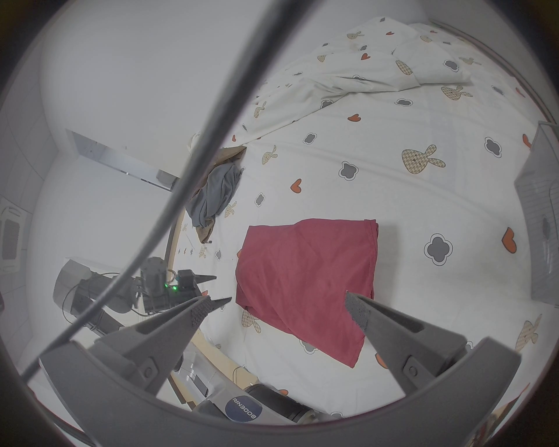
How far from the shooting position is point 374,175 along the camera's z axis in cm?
26.8

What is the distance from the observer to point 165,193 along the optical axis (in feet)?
9.162

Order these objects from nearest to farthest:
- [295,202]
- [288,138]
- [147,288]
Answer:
1. [147,288]
2. [295,202]
3. [288,138]

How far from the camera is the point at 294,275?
25.0cm

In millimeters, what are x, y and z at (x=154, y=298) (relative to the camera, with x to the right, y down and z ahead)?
(-247, 146, 228)

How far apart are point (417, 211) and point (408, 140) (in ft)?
0.519

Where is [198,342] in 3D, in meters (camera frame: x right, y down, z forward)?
(-0.310, 0.460, 0.449)

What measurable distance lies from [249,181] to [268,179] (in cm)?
11.0

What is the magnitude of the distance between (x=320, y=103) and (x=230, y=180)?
452 mm

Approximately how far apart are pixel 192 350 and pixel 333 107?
0.944 meters

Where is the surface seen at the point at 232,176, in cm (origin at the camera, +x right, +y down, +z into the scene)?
(-19.7, -20.1, 61.2)

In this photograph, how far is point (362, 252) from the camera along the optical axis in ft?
0.626

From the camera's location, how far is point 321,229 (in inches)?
9.51

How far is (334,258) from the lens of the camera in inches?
8.62

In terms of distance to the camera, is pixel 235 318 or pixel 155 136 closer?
pixel 235 318

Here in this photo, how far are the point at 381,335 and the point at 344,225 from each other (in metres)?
0.181

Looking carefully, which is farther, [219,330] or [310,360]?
[219,330]

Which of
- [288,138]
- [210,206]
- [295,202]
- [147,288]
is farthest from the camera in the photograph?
[210,206]

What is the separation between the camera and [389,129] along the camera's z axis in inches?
10.32

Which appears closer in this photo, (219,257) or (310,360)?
(310,360)

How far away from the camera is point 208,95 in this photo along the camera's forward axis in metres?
0.823

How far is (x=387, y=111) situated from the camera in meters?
0.270

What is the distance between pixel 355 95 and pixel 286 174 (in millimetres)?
341
